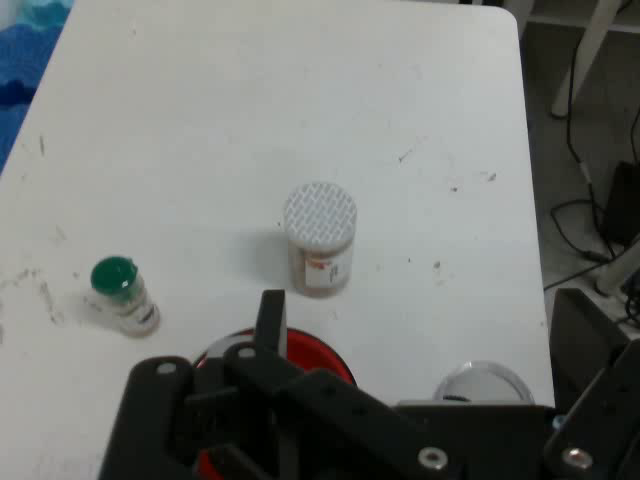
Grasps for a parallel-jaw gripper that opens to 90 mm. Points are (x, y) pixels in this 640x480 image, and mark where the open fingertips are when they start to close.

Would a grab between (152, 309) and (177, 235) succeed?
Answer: No

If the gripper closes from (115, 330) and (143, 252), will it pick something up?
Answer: Yes

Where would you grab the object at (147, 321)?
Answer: [[91, 308], [153, 270]]

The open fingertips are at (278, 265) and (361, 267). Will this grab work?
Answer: No

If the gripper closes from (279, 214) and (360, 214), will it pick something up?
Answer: Yes

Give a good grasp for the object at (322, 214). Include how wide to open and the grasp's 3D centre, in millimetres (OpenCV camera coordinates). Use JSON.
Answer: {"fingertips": [[273, 228], [366, 229]], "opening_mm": 85, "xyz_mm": [-1, -9, 550]}

